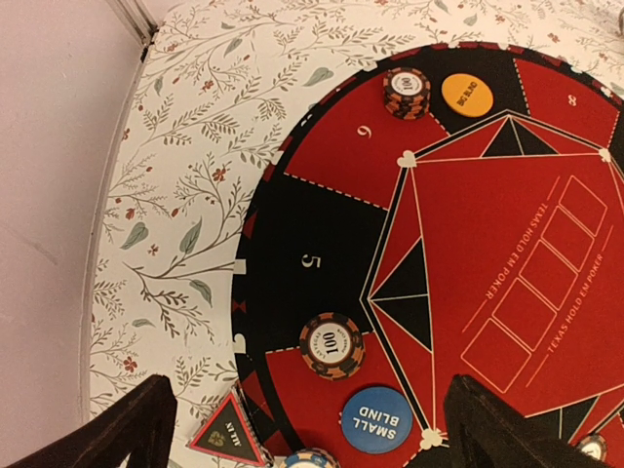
Is the distance from the camera to the spot at pixel x=175, y=124 smaller than the distance from the camera to the spot at pixel x=128, y=81?
Yep.
Is the distance from the camera to the spot at pixel x=382, y=157 smaller than the distance from the camera to the spot at pixel x=73, y=101?
Yep.
Is the distance from the camera to the spot at pixel x=163, y=221 smaller than the distance from the camera to the spot at pixel x=409, y=273?
Nope.
What depth does the camera see the spot at pixel x=267, y=331 at? Answer in inches.
It's roughly 9.0 inches from the lens.
